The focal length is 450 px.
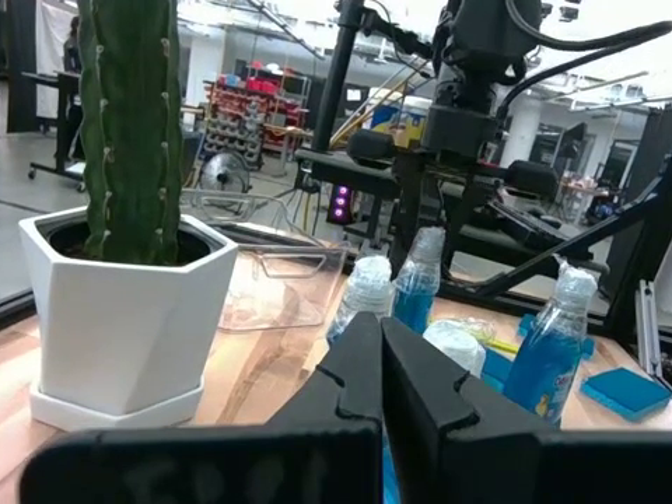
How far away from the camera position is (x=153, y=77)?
298 mm

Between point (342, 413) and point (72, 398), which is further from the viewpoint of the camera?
point (72, 398)

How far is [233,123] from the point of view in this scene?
413.2cm

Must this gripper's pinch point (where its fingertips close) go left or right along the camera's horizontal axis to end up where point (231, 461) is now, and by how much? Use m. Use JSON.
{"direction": "left", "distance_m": 0.020}

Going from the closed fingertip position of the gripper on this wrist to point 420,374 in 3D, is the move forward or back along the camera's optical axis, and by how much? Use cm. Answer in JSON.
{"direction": "back", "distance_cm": 3.5}

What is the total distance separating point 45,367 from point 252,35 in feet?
14.89

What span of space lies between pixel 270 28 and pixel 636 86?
3.27m

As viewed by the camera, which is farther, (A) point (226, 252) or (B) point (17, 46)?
(B) point (17, 46)

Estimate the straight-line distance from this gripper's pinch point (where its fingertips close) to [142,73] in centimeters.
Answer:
26.8

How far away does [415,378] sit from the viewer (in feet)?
0.24

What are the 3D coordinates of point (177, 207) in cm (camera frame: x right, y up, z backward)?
(-11.9, 3.3, -34.1)

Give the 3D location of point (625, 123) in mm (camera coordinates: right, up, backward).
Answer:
(2479, 1098, -3824)

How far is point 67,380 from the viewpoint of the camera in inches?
12.65

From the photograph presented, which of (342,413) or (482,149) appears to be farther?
(482,149)

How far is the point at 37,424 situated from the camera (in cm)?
35.1

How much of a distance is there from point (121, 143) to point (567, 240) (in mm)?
724

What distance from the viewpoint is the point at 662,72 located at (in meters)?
3.70

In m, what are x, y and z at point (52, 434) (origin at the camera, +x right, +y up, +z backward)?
(-0.217, -0.140, -0.345)

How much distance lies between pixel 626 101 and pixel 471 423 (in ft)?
15.52

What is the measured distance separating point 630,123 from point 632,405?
13.482ft

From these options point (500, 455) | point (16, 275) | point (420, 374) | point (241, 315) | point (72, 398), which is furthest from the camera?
point (16, 275)

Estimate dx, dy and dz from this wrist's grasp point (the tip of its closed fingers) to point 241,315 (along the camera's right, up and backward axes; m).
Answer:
(-0.107, -0.044, -0.350)

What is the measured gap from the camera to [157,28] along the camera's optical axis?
0.29m

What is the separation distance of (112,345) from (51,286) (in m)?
0.06

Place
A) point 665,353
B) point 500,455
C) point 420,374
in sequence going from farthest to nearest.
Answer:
point 665,353, point 420,374, point 500,455

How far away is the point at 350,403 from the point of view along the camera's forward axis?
6.4 centimetres

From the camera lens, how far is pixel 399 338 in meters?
0.09
